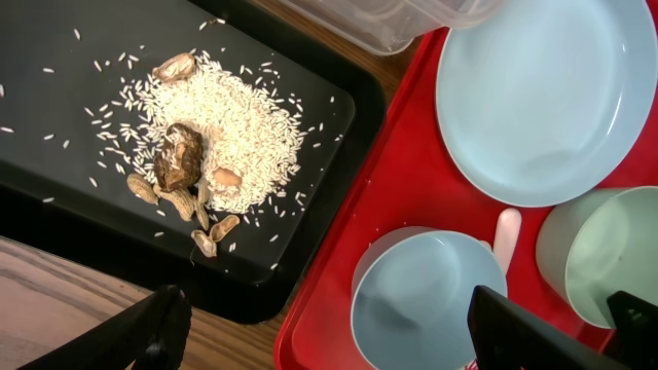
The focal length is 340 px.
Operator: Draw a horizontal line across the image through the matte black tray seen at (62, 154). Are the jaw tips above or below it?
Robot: below
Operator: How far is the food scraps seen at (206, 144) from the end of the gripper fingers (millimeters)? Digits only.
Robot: 163
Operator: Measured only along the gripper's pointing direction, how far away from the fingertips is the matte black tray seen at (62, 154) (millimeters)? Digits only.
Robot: 137
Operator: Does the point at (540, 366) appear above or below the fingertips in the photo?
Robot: below
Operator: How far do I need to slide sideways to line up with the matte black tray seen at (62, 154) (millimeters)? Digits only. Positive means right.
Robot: -179
